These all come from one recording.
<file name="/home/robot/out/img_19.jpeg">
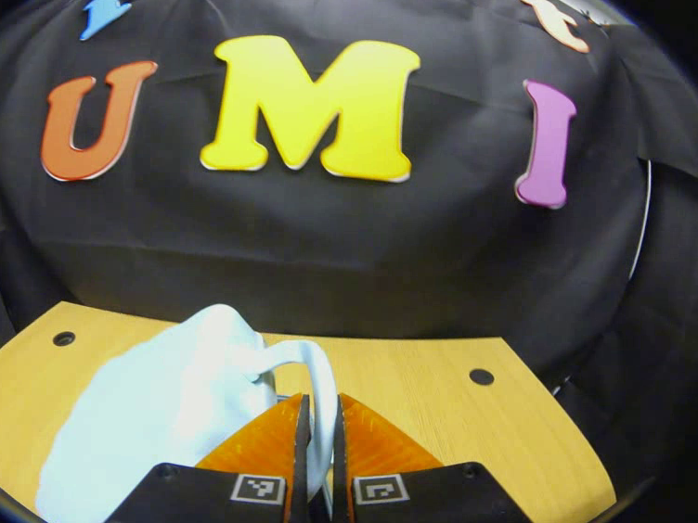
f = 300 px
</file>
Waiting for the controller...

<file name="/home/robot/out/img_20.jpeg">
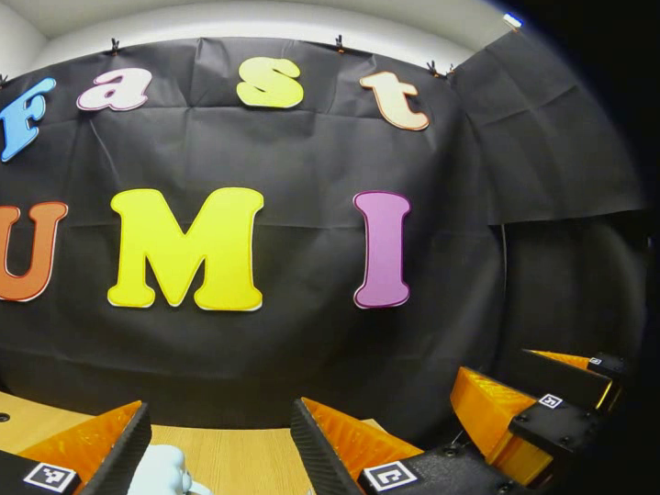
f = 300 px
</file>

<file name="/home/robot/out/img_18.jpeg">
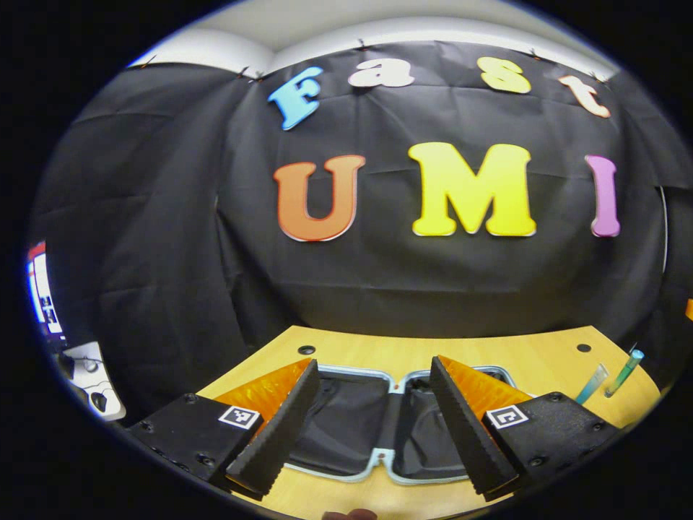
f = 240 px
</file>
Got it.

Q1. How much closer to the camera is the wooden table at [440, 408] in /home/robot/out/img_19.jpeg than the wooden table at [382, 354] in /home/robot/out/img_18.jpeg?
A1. 15.4 centimetres

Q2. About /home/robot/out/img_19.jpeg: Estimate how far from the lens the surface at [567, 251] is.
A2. 52.7 centimetres

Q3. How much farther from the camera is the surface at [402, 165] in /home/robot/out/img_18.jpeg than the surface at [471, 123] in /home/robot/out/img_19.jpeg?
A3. 13.3 centimetres

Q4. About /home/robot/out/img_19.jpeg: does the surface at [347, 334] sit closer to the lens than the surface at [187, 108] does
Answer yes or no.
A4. no

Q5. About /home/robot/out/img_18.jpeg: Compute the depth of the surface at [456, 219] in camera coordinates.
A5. 52.7 centimetres

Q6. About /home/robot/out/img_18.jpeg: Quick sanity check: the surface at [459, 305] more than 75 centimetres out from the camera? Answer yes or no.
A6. no

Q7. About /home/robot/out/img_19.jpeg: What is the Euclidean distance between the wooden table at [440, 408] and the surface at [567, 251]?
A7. 46.7 centimetres

